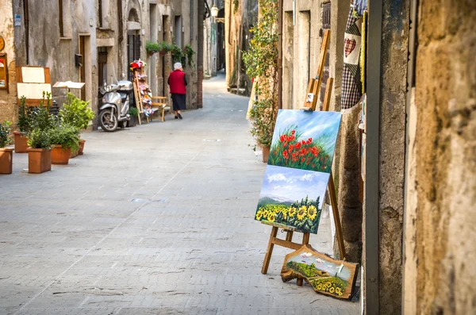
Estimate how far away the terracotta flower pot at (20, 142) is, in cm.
1503.1
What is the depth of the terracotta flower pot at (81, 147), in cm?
1515.6
